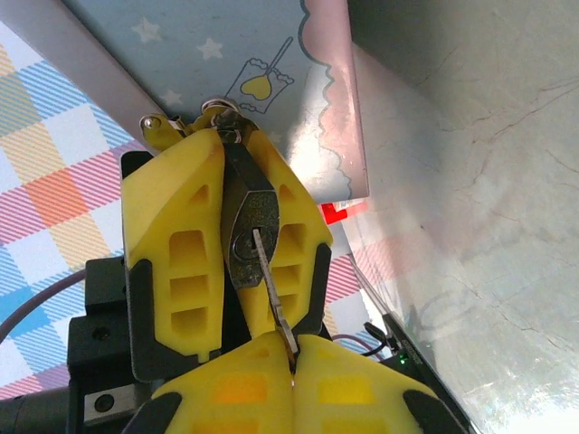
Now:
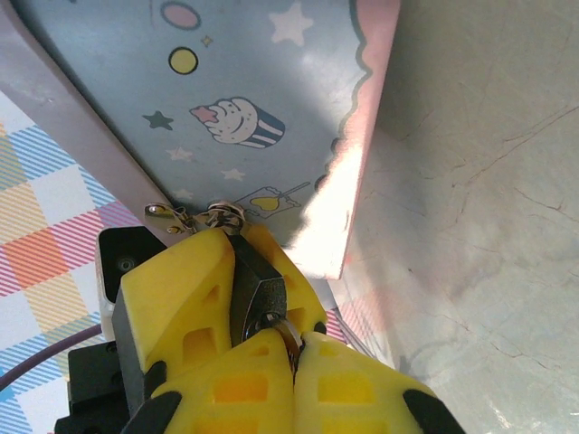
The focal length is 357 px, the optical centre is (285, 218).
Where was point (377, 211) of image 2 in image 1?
[391, 161]
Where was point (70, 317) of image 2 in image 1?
[93, 255]
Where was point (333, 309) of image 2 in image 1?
[348, 254]
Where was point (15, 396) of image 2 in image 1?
[51, 323]
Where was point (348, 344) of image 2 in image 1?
[362, 289]
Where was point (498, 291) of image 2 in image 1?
[513, 262]
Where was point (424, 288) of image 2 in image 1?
[436, 248]
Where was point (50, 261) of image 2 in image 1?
[70, 201]
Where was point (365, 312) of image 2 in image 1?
[377, 261]
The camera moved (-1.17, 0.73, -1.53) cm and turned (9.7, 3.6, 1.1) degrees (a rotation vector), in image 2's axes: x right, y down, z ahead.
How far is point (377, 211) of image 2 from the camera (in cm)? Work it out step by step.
Same point in image 1: (391, 161)
Lens distortion: small
Without the rotation = (391, 161) rotated by (-9.7, -3.6, -1.1) degrees = (365, 221)
Disparity in x = 365 - 377 = -12 px
Pixels from centre = 365 - 285 = 80 px
Depth = (focal length * move right - pixels from centre * move ahead) / disparity = (357 * (-1.17) - 80 * (-1.53)) / (-12) = (-417.69 - (-122.4)) / (-12) = -295.29 / (-12) = 24.6 cm
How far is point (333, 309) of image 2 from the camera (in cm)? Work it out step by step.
Same point in image 1: (348, 254)
Lens distortion: small
Without the rotation = (348, 254) rotated by (-9.7, -3.6, -1.1) degrees = (328, 315)
Disparity in y = 315 - 309 = 6 px, too small to triangulate
Depth ~ 70.8 cm
